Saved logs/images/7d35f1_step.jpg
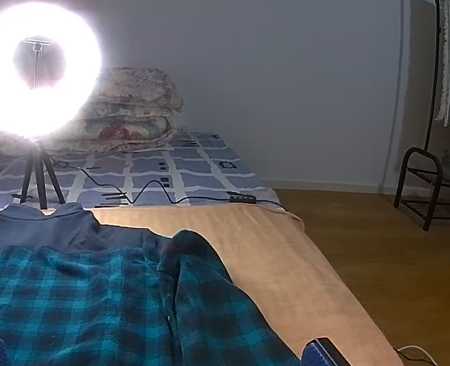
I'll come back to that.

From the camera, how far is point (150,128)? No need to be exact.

From where the picture was taken, point (150,128) is about 134cm away.

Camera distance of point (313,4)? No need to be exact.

Point (313,4) has a depth from the camera of 183cm.

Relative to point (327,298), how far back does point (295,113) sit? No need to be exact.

Behind point (327,298), at a greater camera distance, sits point (295,113), by 148cm.

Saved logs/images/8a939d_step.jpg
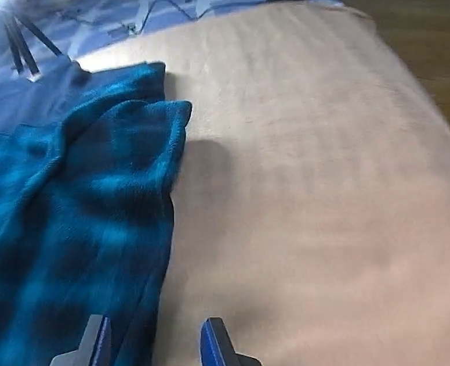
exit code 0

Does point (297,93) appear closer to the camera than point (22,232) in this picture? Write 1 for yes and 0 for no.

0

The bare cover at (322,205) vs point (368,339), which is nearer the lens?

For the bare cover at (322,205) versus point (368,339), closer to the camera is point (368,339).

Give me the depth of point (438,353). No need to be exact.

The distance from the camera to point (438,353) is 19cm.

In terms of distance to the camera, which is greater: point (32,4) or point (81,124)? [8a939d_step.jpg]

Comparing point (32,4) with point (81,124), the object at greater depth is point (32,4).

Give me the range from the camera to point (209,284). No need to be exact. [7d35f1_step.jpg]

Point (209,284) appears at a camera distance of 46cm.

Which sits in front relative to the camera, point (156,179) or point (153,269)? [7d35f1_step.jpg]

Comparing point (156,179) with point (153,269), the nearer to the camera is point (153,269).

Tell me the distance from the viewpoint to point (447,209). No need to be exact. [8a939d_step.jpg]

From the lens, point (447,209) is about 26cm away.

